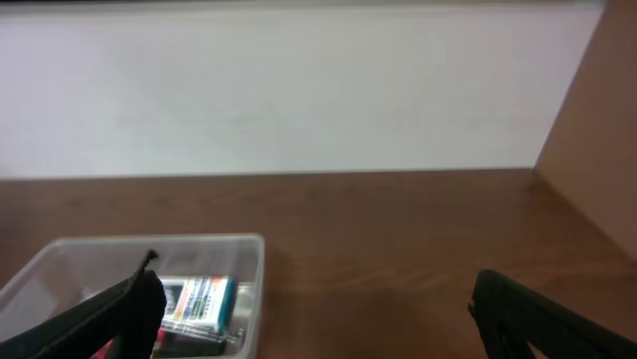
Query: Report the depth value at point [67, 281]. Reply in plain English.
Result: Roughly 18.8 inches.
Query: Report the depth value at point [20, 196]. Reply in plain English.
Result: Roughly 28.7 inches.
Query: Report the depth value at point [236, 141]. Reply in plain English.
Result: Roughly 29.3 inches.
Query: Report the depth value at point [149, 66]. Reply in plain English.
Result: Roughly 25.5 inches.
